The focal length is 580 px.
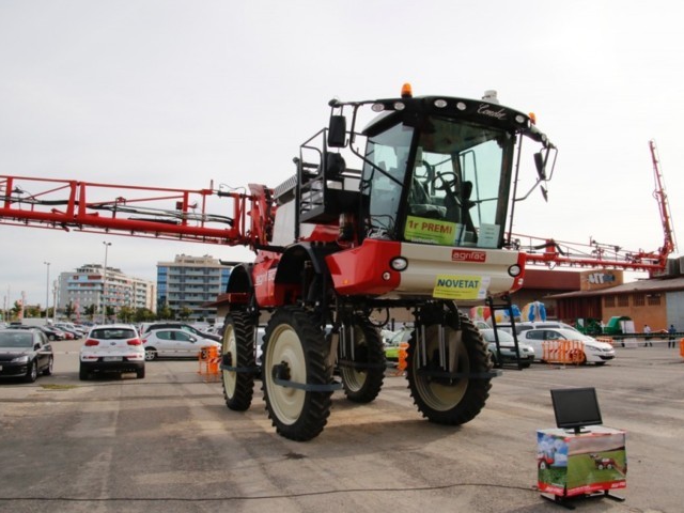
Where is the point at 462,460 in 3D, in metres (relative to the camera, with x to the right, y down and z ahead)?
(1.37, 2.31, 6.61)

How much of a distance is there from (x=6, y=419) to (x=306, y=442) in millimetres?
5370

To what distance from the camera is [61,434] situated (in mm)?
8237

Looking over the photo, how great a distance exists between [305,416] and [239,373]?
313 centimetres

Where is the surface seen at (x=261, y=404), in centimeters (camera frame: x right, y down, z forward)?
(-153, 282, 1112)

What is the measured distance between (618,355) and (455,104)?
26966 mm

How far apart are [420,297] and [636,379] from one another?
11.1 m

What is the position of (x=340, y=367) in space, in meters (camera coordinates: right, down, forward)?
(-0.03, 2.16, 11.40)

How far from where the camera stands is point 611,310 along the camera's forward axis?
5186cm

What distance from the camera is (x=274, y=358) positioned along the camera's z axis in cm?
854

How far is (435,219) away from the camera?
727 centimetres

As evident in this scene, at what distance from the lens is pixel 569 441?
189 inches

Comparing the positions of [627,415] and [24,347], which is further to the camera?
[24,347]

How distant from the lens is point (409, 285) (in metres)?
6.97

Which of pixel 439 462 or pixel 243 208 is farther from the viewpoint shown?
pixel 243 208

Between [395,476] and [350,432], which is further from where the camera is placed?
[350,432]

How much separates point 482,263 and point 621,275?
56.2 m

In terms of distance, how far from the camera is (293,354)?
26.3 ft

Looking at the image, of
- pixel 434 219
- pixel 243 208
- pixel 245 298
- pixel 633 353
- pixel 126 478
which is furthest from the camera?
pixel 633 353

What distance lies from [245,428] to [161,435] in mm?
1207

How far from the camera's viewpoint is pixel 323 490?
544cm

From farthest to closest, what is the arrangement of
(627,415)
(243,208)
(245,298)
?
(243,208) → (245,298) → (627,415)

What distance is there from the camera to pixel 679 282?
47117 mm
